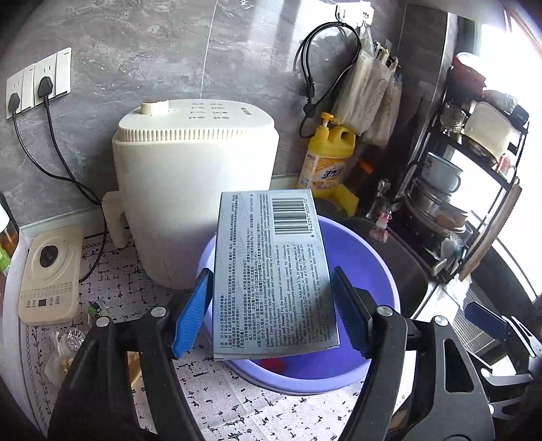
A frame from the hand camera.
[INFO] closer to viewer the grey printed medicine box at [271, 271] vs the lilac plastic bucket at [372, 257]: The grey printed medicine box.
[INFO] the grey printed medicine box at [271, 271] measured width: 60 millimeters.
[INFO] lens-to-white appliance at [193, 170] distance: 180 millimeters.
